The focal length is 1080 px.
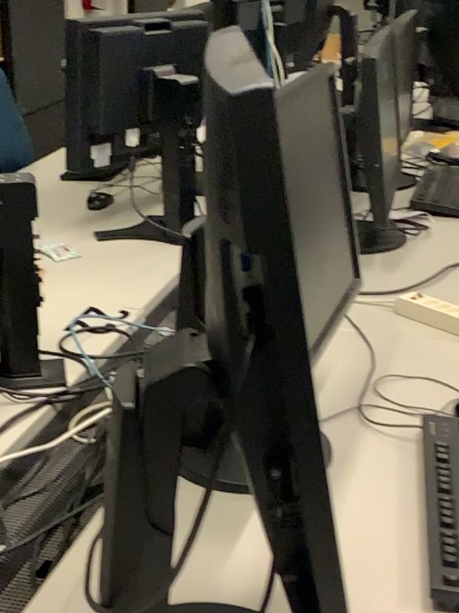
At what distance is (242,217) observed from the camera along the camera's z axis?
0.77 metres

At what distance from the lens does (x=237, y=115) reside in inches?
28.6

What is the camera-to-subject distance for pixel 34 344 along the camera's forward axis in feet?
6.02

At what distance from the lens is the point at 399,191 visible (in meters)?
2.87

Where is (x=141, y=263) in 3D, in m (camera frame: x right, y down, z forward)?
(-0.20, -0.10, 2.43)

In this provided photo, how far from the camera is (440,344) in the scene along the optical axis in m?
2.00

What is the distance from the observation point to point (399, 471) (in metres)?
1.56

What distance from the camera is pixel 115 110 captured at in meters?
2.55

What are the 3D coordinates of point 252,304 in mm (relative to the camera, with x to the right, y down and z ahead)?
(18, -2, 833)

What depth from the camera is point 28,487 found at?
5.11ft

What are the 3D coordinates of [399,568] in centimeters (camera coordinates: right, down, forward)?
(21, 32, 132)

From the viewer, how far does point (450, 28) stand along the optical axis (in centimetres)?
399
